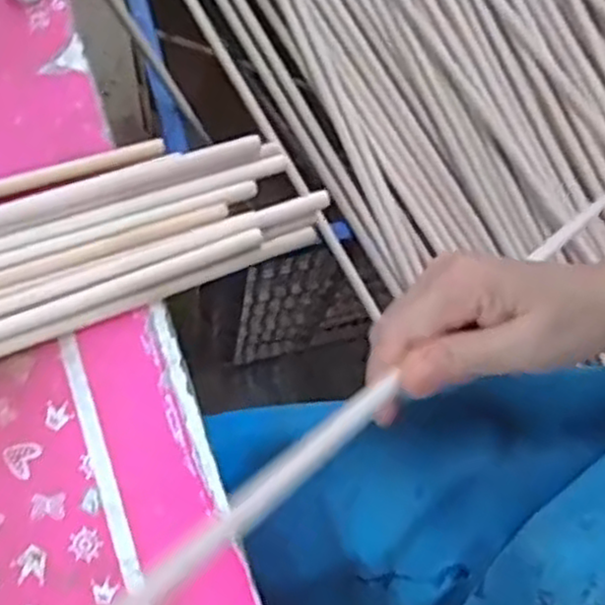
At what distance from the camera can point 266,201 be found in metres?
0.451

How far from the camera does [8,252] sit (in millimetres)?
418

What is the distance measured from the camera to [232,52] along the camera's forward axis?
77.4 centimetres

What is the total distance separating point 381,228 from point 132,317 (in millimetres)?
356

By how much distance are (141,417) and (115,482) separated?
0.124ft

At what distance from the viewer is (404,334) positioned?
0.383 m

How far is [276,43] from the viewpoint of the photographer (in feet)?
2.556

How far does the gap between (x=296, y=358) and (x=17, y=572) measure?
0.731 meters

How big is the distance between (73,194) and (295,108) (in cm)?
36.9

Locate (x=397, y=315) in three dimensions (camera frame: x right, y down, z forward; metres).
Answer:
(0.045, 0.007, 0.392)

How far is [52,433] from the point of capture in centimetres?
39.6

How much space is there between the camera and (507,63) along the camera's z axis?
30.27 inches

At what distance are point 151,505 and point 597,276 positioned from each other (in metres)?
0.250

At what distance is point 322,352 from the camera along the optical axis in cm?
108.7

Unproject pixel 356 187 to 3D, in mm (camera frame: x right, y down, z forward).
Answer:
(46, -107, 737)

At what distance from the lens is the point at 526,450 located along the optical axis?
0.488 metres

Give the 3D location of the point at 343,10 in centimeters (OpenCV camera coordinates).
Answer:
(3.5, -28.9, 78.6)

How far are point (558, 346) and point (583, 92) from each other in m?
0.455
